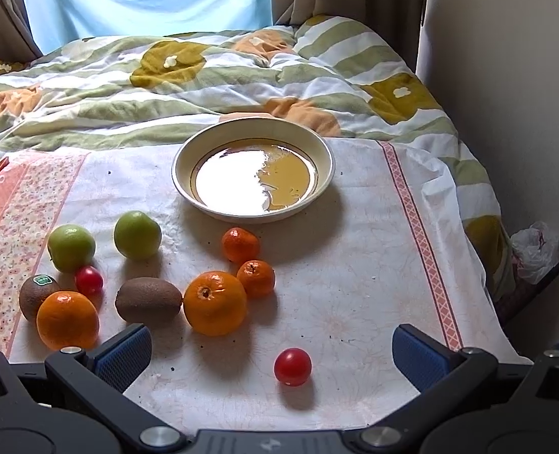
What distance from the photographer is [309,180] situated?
18.65 inches

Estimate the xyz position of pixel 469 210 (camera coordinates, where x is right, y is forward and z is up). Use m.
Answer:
(0.375, 0.678, 0.035)

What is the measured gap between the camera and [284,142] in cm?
52.7

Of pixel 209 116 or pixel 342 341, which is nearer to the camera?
pixel 342 341

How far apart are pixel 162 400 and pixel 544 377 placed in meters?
0.302

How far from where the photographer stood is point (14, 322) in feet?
1.097

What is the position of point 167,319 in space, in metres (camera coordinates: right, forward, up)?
(-0.103, 0.332, -0.086)

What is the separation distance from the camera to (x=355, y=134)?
2.816ft

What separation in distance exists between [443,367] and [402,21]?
62.67 inches

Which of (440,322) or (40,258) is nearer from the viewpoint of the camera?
(440,322)

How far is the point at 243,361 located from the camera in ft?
1.058

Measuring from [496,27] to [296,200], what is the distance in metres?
0.934

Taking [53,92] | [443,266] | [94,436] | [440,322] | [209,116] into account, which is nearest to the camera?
[94,436]

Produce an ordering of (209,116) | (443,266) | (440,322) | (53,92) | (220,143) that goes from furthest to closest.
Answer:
(53,92) → (209,116) → (220,143) → (443,266) → (440,322)

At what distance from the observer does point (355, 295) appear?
371 mm

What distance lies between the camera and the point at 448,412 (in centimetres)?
6.2

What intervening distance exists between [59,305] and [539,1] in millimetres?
1132

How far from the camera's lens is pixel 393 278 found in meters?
0.384

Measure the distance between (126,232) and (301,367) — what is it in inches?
8.72

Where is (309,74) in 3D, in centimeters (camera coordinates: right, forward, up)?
(8.5, 98.2, 42.0)

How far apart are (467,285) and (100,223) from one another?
42.7cm

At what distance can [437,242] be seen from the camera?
1.363ft
